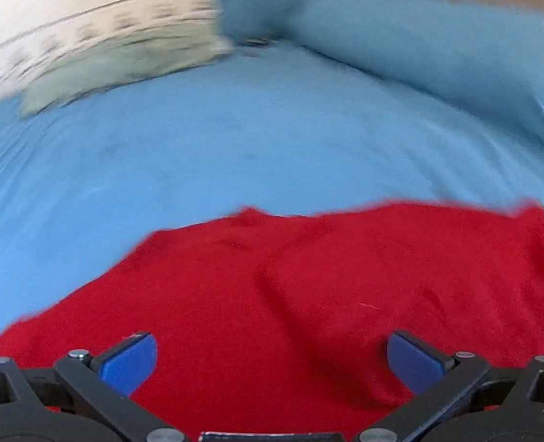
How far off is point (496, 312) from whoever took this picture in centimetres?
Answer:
19.7 centimeters
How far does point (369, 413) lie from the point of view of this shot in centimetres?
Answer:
15.5 centimeters
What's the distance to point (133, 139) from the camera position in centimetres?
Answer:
53.1 centimeters
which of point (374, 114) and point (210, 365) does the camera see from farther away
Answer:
point (374, 114)
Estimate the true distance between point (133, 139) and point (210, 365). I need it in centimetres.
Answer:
44.3 centimeters
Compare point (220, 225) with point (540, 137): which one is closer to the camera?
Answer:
point (220, 225)
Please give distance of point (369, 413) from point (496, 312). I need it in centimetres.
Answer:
11.4 centimeters
